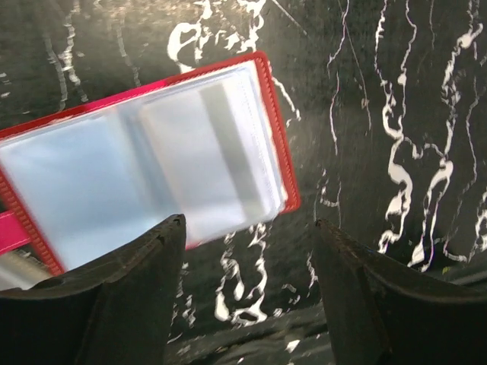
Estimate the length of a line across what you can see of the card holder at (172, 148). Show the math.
Physical size: about 15.5 cm
Edge pixels: (15, 214), (283, 130)
Apparent size = sqrt((283 - 15)^2 + (214 - 130)^2) = 281 px
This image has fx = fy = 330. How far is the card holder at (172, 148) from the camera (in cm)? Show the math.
Distance = focal length * physical size / apparent size = 330 * 15.5 / 281 = 18.2 cm
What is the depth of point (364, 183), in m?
0.24
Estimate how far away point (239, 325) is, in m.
0.26
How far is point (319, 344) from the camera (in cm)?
29.5
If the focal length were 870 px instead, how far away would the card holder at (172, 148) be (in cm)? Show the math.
Distance = focal length * physical size / apparent size = 870 * 15.5 / 281 = 48.0 cm
